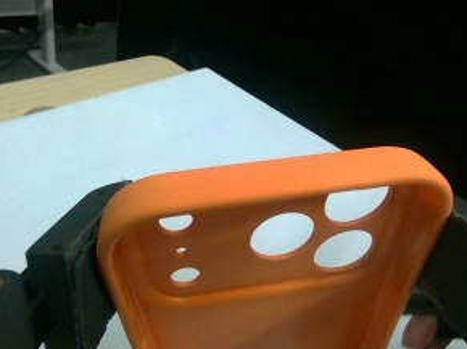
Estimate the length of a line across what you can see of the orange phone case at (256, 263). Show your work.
Real size ≈ 7.3 cm
Edge pixels: (102, 269), (427, 257)
Size in the image = √((427 − 102)² + (269 − 257)²) = 325 px
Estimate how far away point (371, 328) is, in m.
0.108
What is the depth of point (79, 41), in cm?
196.5
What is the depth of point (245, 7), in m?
1.218
